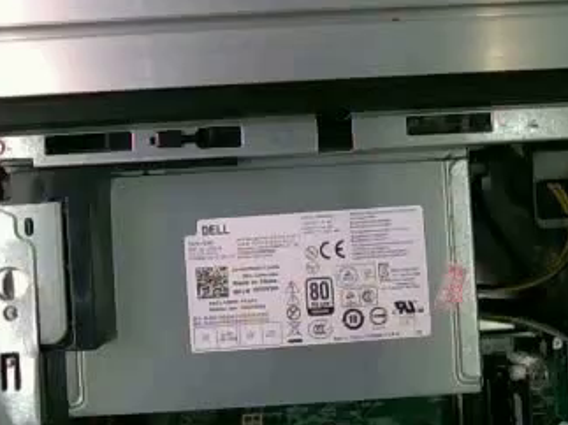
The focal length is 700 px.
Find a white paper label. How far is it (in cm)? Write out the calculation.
Pixel: (329, 276)
Endpoints: (186, 287), (426, 270)
Span in the image = √((426 − 186)² + (287 − 270)²) = 241 px
Real span ≈ 7.8 cm
Distance from the camera = focal length × real span ÷ span in the image = 700 × 7.8 ÷ 241 = 22.7 cm
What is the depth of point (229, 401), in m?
0.224
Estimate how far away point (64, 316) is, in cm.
21.1
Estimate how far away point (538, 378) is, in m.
0.368
